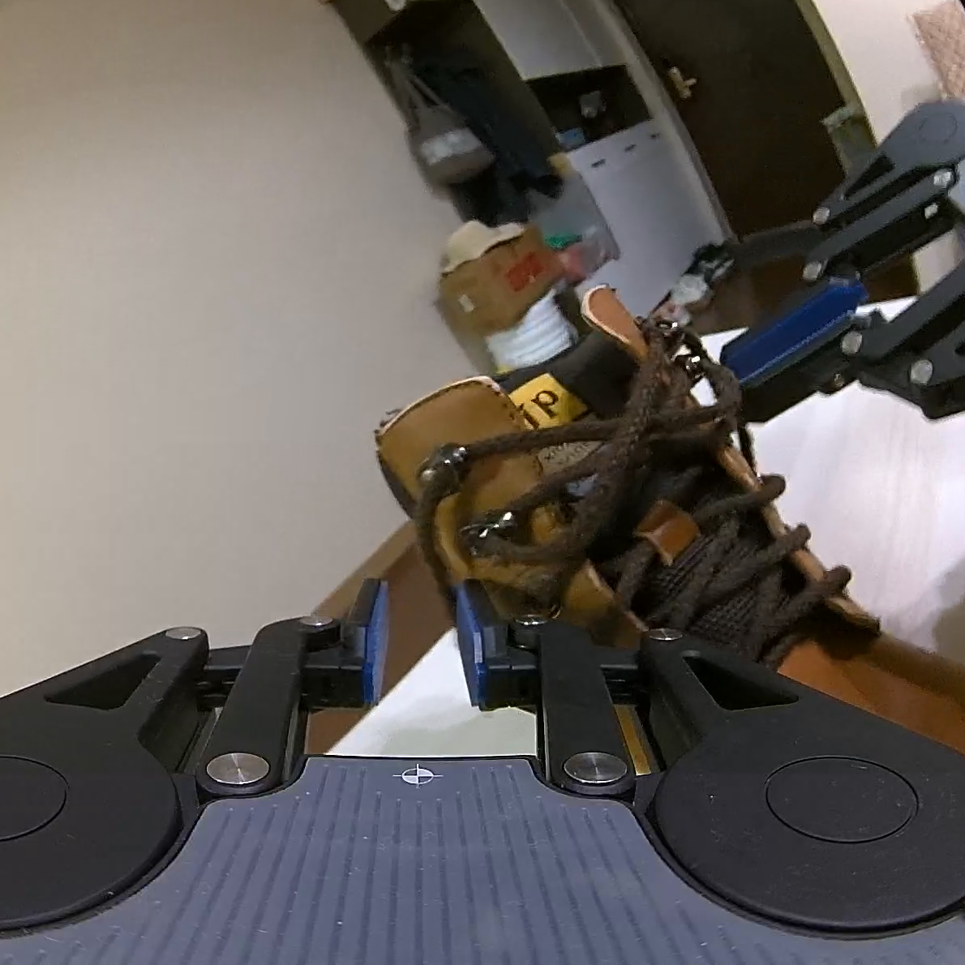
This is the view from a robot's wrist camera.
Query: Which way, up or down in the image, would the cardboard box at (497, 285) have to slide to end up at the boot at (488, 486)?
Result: down
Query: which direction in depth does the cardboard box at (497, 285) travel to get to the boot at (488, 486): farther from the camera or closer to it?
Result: closer
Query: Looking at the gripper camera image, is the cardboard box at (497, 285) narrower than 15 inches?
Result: yep
